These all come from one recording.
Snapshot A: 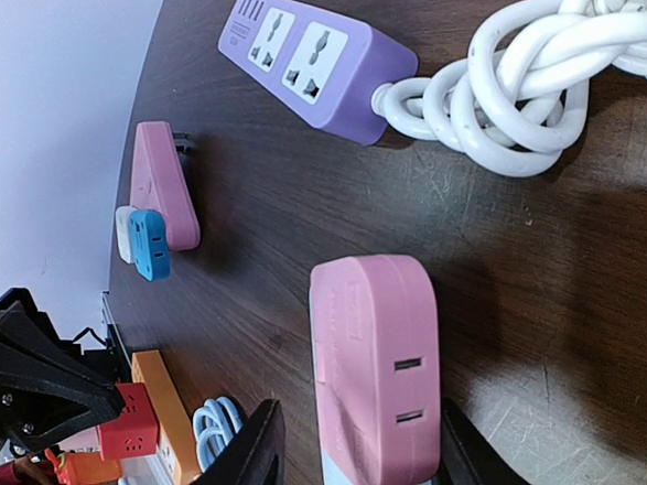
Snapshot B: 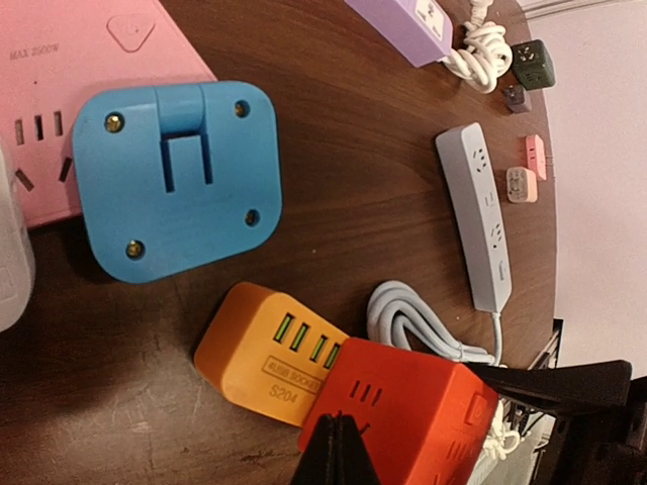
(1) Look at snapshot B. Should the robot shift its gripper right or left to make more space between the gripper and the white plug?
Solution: left
